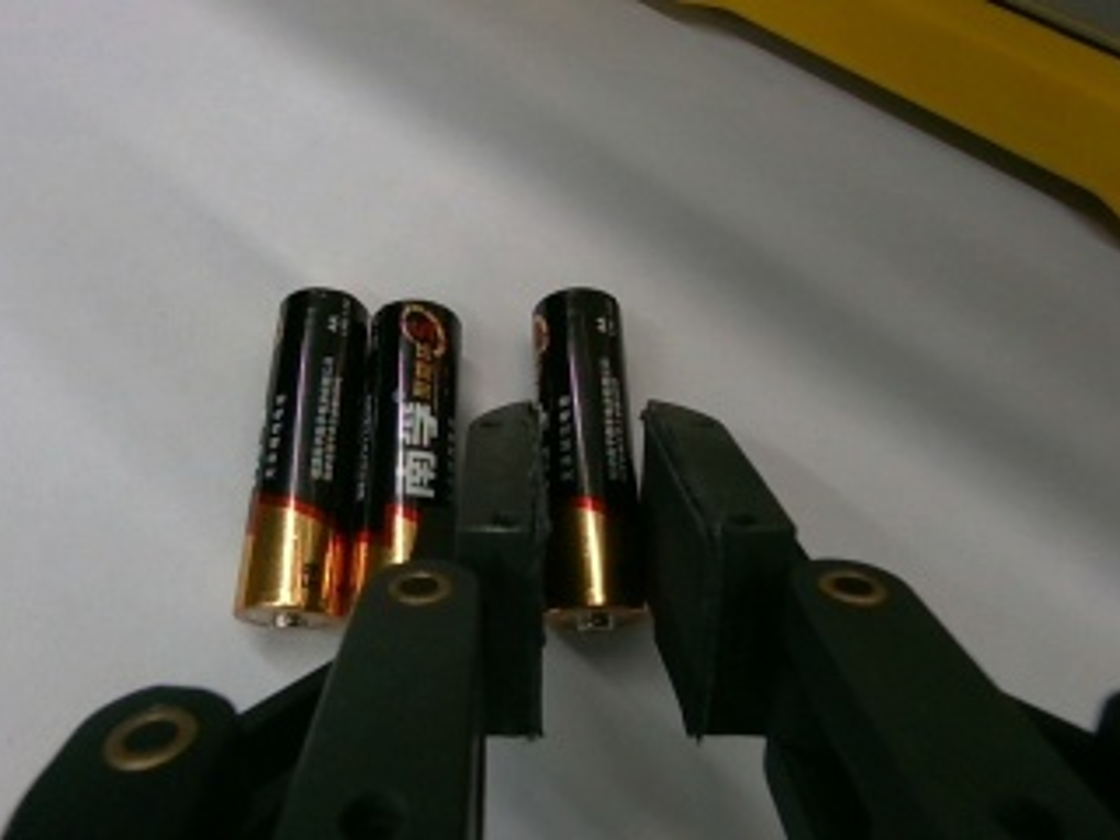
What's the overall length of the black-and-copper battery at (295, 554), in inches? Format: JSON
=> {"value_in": 2.0}
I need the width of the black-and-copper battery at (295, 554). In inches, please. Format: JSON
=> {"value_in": 0.5}
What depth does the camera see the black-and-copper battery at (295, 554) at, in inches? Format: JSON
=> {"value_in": 3.9}
